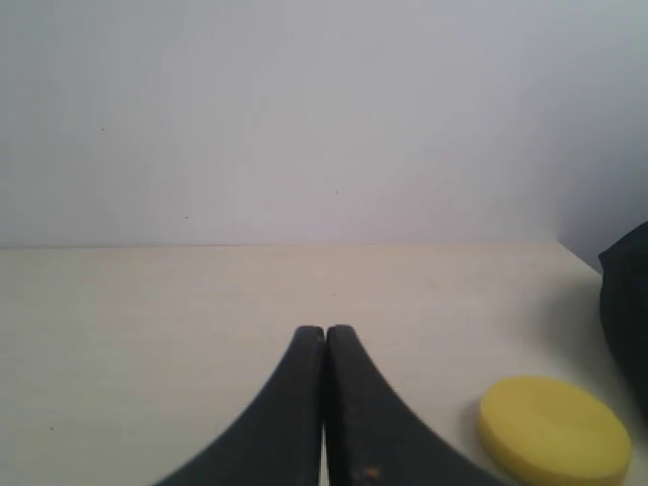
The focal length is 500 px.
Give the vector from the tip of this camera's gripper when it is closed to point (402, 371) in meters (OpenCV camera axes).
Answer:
(0.075, 0.108, 0.357)

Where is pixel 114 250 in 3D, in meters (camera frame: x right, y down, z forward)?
(-0.290, 0.039, 0.702)

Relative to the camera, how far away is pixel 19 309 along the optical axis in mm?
553

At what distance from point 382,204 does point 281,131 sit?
185mm

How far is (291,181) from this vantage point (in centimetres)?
71.5

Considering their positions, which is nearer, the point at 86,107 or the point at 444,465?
the point at 444,465

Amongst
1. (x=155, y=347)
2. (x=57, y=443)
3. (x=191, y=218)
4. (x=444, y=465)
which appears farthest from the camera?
(x=191, y=218)

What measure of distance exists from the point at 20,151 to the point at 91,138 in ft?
0.303

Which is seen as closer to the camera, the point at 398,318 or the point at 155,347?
the point at 155,347

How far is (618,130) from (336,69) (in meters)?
0.427

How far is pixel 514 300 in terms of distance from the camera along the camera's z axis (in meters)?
0.616

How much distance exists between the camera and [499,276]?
0.674 meters

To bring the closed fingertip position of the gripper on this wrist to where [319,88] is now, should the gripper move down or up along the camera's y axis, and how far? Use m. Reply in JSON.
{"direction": "up", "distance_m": 0.212}

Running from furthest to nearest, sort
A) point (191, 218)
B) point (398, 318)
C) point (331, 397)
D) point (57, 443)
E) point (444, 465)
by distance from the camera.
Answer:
point (191, 218) > point (398, 318) > point (57, 443) > point (331, 397) > point (444, 465)

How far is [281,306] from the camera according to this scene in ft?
1.904

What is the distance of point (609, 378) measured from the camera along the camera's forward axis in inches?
18.85

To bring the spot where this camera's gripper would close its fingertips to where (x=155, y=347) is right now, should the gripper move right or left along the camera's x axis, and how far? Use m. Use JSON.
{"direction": "left", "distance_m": 0.166}

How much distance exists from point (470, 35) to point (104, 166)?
515 mm

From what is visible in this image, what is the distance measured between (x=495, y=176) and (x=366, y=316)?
0.327 m

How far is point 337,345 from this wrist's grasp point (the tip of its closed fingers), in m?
0.019

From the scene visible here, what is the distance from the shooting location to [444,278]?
0.665 meters

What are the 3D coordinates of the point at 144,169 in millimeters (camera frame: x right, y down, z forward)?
(-243, -73, 684)

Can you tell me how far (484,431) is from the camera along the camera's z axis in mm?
379

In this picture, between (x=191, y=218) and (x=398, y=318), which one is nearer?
(x=398, y=318)

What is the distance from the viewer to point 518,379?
424 mm

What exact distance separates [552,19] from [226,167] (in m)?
0.475

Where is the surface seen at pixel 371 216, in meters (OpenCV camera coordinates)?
(0.073, -0.010, 0.751)
